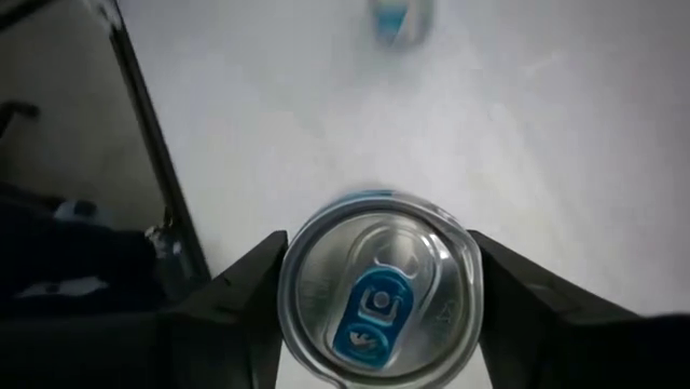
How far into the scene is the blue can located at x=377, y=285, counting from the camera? 3.6 inches
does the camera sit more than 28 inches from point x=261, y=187 no
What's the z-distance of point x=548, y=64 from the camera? 11.5 inches
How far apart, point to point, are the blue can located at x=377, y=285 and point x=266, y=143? 10.7 inches
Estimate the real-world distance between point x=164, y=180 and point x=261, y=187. 4.0 inches
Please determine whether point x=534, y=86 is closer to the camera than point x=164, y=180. yes
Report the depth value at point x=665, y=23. 10.9 inches
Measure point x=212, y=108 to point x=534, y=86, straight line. 11.7 inches
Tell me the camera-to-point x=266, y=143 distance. 13.3 inches
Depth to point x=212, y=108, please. 13.8 inches
